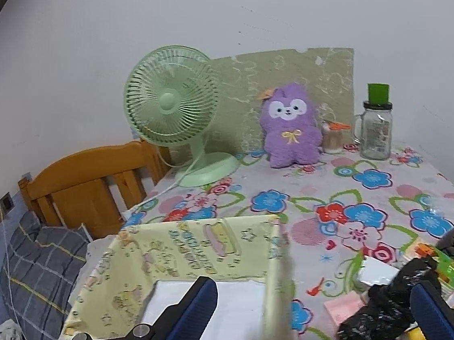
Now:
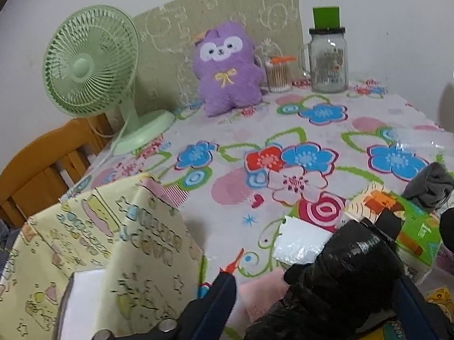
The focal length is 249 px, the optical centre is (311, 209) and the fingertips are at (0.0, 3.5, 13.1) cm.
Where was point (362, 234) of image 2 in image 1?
[421, 265]
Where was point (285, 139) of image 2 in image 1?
[345, 198]
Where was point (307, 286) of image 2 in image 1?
[387, 296]
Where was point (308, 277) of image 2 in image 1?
[387, 291]
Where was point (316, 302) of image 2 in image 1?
[393, 306]
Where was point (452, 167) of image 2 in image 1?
out of view
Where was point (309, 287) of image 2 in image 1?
[388, 297]
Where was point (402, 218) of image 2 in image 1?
[437, 261]
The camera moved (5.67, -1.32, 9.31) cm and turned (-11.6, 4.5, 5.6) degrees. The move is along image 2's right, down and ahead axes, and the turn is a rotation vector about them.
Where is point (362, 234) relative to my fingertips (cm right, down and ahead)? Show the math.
In image 1: (421, 265)
Lens distortion: too large to triangulate
Depth ≈ 11.9 cm
Right of the camera = (x - centre x) · depth / focal length = (362 - 311) · 11.9 / 249 = 2.4 cm
Down from the camera = (y - centre y) · depth / focal length = (234 - 209) · 11.9 / 249 = 1.2 cm
From the fingertips = (right, down, depth) - fingertips = (2.4, 1.2, 11.9) - (0.0, 3.5, 13.1) = (2.4, -2.3, -1.2) cm
Would the fingertips close on that exact spot? no
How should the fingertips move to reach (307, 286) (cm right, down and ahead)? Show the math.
In image 1: (387, 296)
Lens distortion: too large to triangulate
Depth ≈ 12.8 cm
Right of the camera = (x - centre x) · depth / focal length = (307 - 311) · 12.8 / 249 = -0.2 cm
Down from the camera = (y - centre y) · depth / focal length = (286 - 209) · 12.8 / 249 = 4.0 cm
From the fingertips = (right, down, depth) - fingertips = (-0.2, 4.0, 12.8) - (0.0, 3.5, 13.1) = (-0.2, 0.5, -0.3) cm
Would the fingertips close on that exact spot? yes
